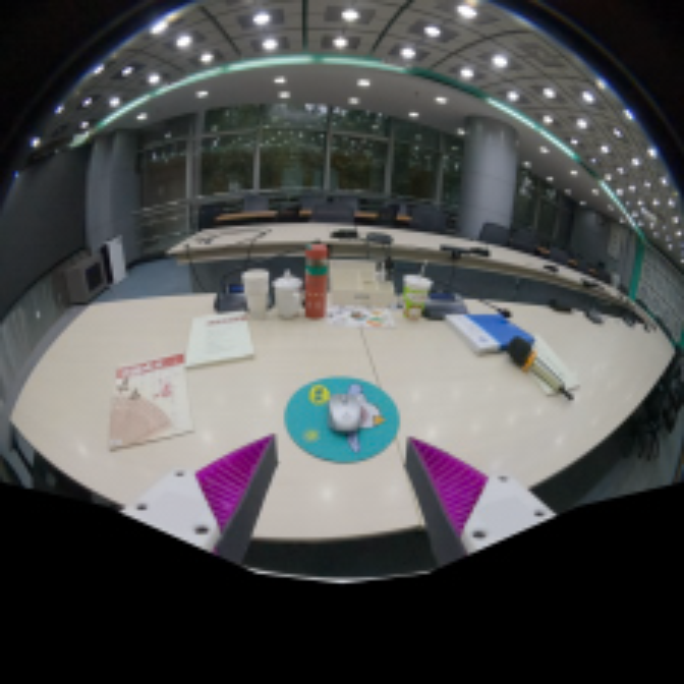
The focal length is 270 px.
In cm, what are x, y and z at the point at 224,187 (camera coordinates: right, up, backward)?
(-232.1, 301.5, -423.7)

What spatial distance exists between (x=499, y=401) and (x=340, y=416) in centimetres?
39.2

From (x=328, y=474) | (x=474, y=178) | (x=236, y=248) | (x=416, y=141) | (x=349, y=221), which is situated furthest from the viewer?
(x=416, y=141)

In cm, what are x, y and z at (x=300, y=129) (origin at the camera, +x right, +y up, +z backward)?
(-82.1, 415.9, -395.9)

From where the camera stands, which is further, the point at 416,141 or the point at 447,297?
the point at 416,141

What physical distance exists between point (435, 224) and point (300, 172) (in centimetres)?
294.8

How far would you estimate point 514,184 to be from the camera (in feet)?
10.406

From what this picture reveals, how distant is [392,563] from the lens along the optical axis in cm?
77.9

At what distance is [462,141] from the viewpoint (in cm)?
449.8

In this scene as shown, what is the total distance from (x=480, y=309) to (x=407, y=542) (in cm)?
103.6

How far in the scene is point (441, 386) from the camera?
23.37 inches

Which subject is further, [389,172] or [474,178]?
[389,172]

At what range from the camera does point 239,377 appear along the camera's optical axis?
571 mm

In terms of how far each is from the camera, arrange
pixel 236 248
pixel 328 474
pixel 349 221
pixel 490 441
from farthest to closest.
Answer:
1. pixel 349 221
2. pixel 236 248
3. pixel 490 441
4. pixel 328 474

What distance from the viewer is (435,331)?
2.680ft

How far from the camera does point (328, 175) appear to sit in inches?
182.56

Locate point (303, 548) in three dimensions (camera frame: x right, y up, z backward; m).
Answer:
(-0.157, -0.839, -0.827)

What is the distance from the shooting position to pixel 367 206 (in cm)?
500.4

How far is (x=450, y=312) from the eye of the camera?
2.917 feet

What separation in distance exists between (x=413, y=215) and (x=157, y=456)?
12.660 feet

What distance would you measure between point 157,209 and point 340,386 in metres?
5.618

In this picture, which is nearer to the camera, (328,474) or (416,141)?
(328,474)

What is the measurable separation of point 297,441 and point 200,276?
2307mm
